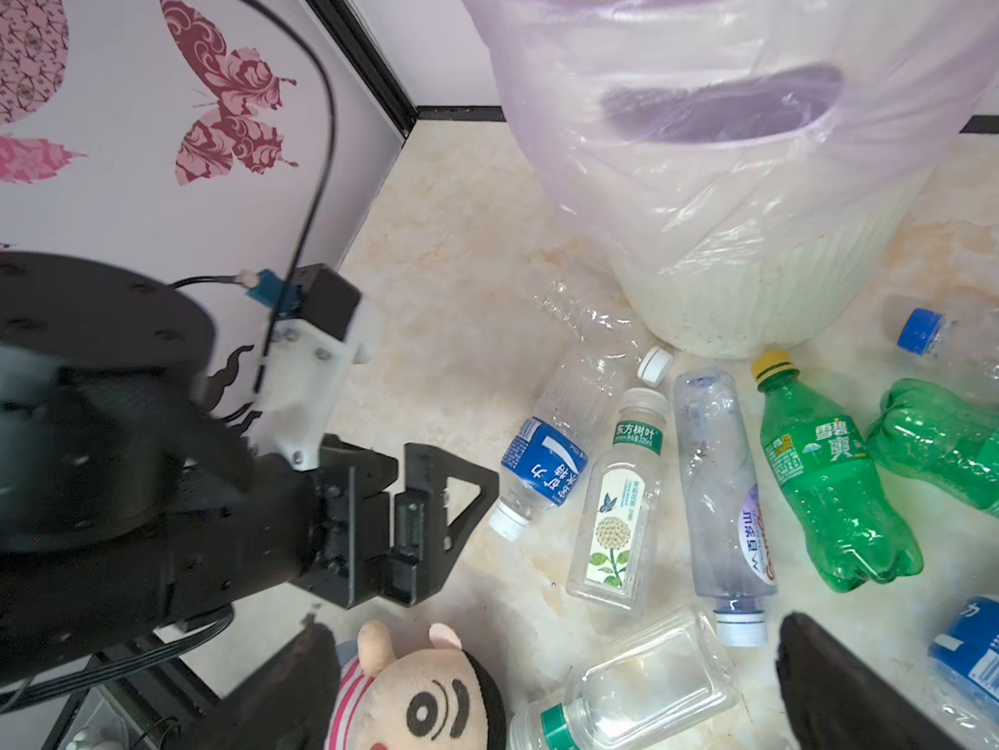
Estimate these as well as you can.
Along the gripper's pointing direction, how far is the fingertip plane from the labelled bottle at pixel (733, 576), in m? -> 0.153 m from the fingertips.
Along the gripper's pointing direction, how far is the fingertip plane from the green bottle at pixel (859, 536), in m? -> 0.148 m from the fingertips.
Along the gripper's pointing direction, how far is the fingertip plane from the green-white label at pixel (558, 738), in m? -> 0.114 m from the fingertips.
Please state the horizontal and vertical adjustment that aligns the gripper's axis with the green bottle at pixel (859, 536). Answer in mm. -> The in-plane displacement from the gripper axis to the green bottle at pixel (859, 536) amounts to 192 mm to the right and 119 mm down.
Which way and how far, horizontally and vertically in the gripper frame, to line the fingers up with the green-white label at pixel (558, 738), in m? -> Go 0.005 m to the right and 0.256 m down.
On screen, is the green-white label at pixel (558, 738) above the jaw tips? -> No.
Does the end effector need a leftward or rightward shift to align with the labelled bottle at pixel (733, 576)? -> That's right.
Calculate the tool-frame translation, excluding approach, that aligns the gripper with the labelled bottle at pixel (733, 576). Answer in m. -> The alignment correction needed for the labelled bottle at pixel (733, 576) in gripper coordinates is 0.122 m to the right and 0.156 m down.
